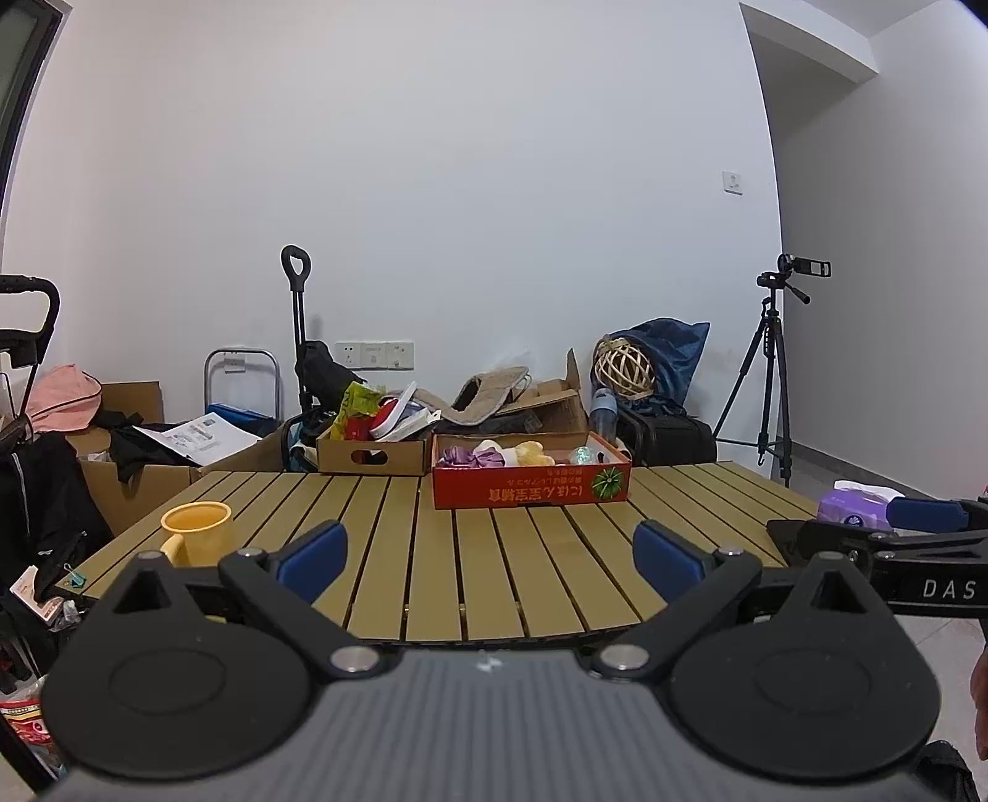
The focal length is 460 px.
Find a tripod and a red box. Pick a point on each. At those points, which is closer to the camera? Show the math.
Tripod: pixel (770, 327), depth ≈ 123.0 cm
Red box: pixel (457, 488), depth ≈ 72.0 cm
Comparison: 72.0 < 123.0
Closer: red box
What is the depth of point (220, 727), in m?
0.039
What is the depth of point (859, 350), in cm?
194.3
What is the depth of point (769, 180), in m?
1.436
